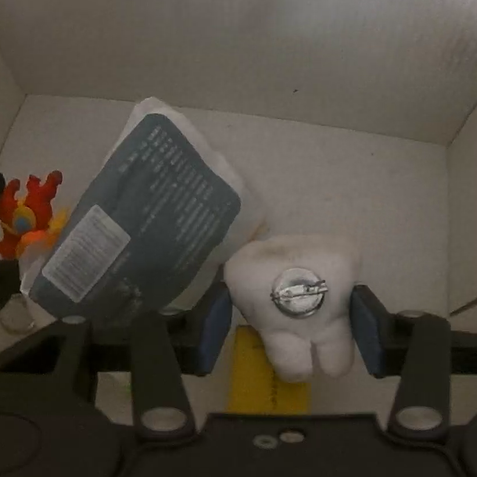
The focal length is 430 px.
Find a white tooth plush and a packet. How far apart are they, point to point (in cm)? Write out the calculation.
White tooth plush: pixel (300, 297), depth ≈ 13.5 cm
Packet: pixel (146, 216), depth ≈ 15.5 cm
Difference across the image ≈ 6.2 cm
Depth difference = 15.5 - 13.5 = 2.0 cm
Distance = √(difference across the image² + depth difference²) = √(6.2² + 2.0²) = 6.5 cm
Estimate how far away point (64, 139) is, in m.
0.229
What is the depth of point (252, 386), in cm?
14.7
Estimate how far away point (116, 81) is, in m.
0.228
